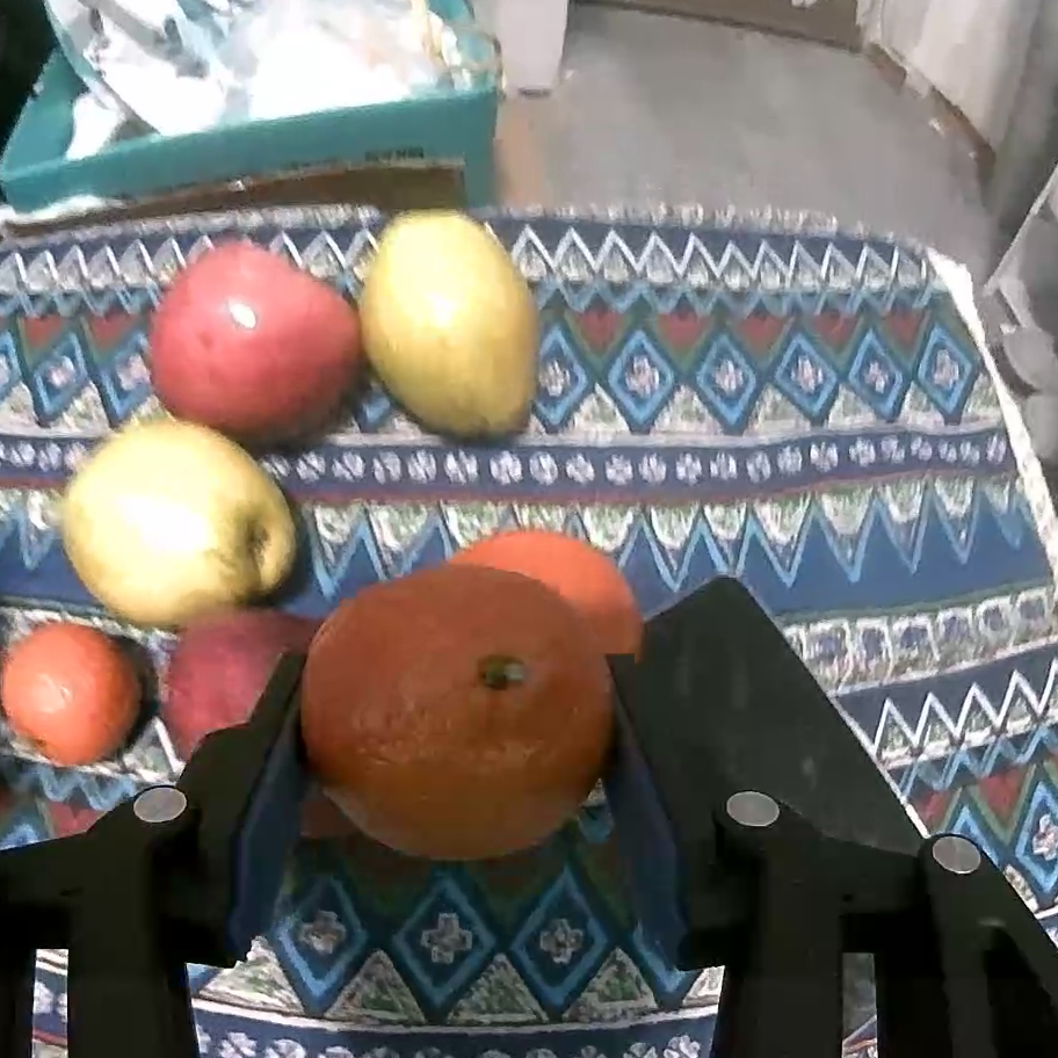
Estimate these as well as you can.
Question: If the picture were mirrored top-to-bottom, would the yellow fruit at 443,311 then sit nearer the top edge than the tangerine at 457,704?
Answer: No

Question: If the camera's view of one object were obstructed by the other after lining them up, which would be getting obstructed, the tangerine at 457,704 or the small orange at 573,567?
Answer: The small orange

Question: With x increasing toward the image's left edge, which of the small orange at 573,567 or the dark red apple at 256,348 has the smaller x?
Answer: The small orange

